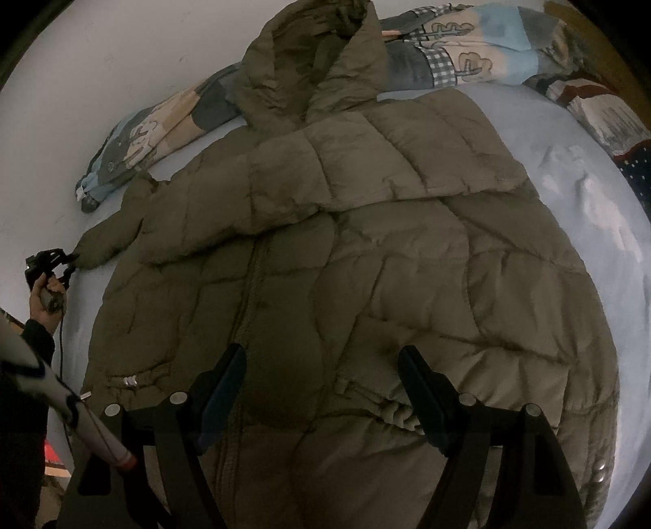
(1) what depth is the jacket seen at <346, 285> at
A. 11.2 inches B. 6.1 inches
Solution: B
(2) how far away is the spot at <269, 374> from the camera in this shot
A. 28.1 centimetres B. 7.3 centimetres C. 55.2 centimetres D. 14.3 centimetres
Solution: D
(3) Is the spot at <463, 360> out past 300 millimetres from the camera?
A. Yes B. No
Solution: B
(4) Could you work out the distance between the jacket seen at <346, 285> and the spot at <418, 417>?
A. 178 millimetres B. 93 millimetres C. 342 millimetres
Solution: B
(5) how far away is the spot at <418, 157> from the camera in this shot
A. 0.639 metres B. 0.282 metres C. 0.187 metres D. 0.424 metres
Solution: C
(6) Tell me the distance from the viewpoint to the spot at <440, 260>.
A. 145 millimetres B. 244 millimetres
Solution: A
